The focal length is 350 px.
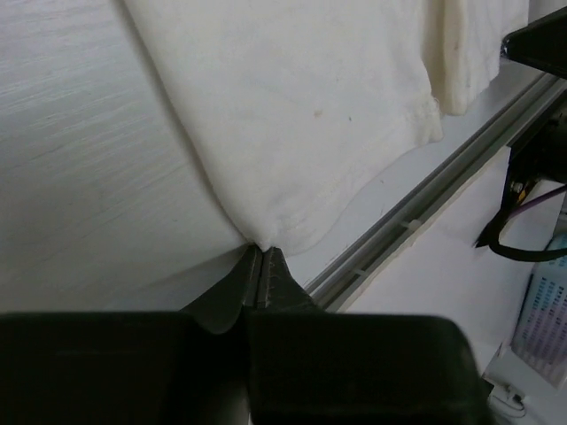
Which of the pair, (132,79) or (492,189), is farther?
(492,189)

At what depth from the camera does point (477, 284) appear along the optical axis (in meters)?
0.411

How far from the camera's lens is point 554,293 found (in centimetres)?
62.8

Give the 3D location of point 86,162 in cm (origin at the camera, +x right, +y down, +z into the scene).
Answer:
(-5.3, -1.5, 9.5)

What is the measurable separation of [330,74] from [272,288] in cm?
9.6

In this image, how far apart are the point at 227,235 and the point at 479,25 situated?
0.646ft

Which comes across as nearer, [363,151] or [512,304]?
[363,151]

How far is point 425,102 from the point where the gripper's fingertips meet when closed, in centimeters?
13.4

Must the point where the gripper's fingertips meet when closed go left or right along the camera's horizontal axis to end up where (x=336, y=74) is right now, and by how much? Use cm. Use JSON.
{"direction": "right", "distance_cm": 3.1}

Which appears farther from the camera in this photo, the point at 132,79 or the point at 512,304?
the point at 512,304

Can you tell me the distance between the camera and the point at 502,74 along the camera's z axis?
270 mm

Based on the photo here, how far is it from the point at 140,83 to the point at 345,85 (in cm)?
9.2

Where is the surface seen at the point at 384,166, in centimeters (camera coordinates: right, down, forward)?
(6.0, -2.8, 19.3)

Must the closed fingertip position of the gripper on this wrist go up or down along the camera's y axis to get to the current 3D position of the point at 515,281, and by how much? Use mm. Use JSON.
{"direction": "down", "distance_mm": 92}

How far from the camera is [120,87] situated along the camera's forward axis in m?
0.095

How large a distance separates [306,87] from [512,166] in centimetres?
30.7

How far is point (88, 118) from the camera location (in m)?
0.092

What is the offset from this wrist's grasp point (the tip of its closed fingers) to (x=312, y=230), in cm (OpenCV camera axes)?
(2.2, -1.0, 1.6)

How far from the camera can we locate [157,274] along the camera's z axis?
122 millimetres

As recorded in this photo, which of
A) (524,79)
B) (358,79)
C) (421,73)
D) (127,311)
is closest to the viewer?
(127,311)

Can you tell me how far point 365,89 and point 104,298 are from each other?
14.1 cm

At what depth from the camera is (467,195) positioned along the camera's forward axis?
0.956 feet

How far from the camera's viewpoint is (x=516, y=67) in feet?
0.939

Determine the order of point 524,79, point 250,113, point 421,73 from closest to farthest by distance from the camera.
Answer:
1. point 250,113
2. point 421,73
3. point 524,79

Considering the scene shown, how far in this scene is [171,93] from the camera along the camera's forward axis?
10.4 cm

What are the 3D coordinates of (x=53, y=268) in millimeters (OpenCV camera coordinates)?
(-64, 15, 98)

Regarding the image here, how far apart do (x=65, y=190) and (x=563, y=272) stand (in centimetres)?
76.7
